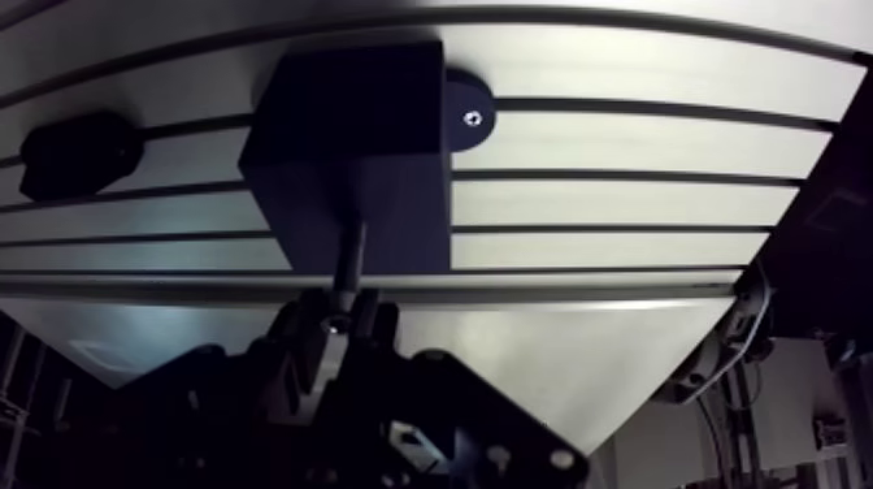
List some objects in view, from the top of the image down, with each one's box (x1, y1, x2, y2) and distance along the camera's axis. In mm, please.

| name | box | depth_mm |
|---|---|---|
| black plastic part | [239, 42, 451, 276] | 172 |
| black plastic part | [444, 69, 496, 152] | 219 |
| black plastic part | [19, 112, 143, 202] | 237 |

